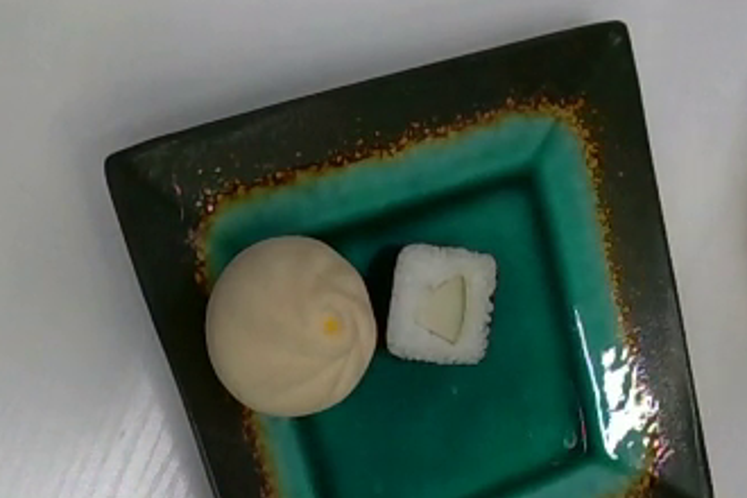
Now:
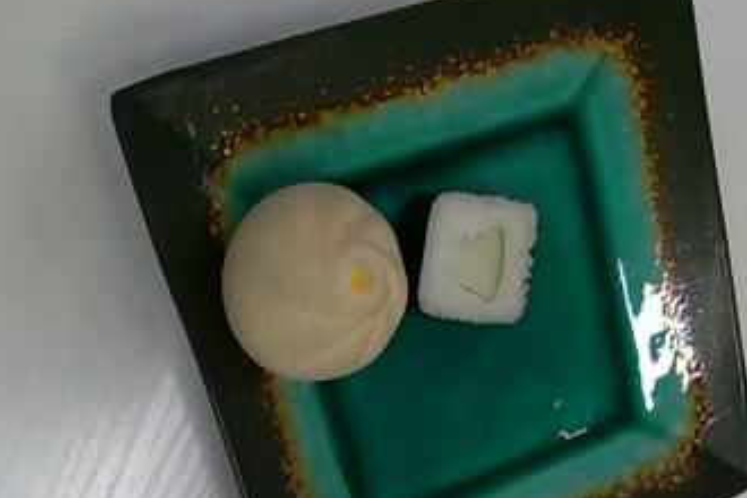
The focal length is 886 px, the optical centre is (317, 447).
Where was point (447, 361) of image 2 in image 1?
[416, 398]
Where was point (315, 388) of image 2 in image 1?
[293, 423]
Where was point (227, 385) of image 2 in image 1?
[210, 420]
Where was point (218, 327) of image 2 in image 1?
[202, 366]
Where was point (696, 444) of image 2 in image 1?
[653, 477]
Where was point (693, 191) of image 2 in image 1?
[643, 242]
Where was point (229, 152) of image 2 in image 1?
[212, 209]
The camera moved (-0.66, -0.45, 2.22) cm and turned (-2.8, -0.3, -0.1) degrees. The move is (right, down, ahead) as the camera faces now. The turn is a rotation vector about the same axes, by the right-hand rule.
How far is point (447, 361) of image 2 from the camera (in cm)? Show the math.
In image 1: (416, 398)
Lens distortion: small
With the camera's turn undone = (416, 398) rotated by (2.8, 0.3, 0.1) degrees = (421, 355)
Shift in x = 421 - 447 = -26 px
Pixels from centre = 421 - 317 = 104 px
Depth = (focal length * move right - pixels from centre * move ahead) / shift = (886 * (-0.66) - 104 * 2.22) / (-26) = (-584.76 - 230.88) / (-26) = -815.64 / (-26) = 31.4 cm
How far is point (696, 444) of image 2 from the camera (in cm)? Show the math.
In image 1: (653, 477)
Lens distortion: small
With the camera's turn undone = (653, 477) rotated by (2.8, 0.3, 0.1) degrees = (658, 434)
Shift in x = 658 - 696 = -38 px
Pixels from centre = 658 - 317 = 341 px
Depth = (focal length * move right - pixels from centre * move ahead) / shift = (886 * (-0.66) - 341 * 2.22) / (-38) = (-584.76 - 757.02) / (-38) = -1341.78 / (-38) = 35.3 cm
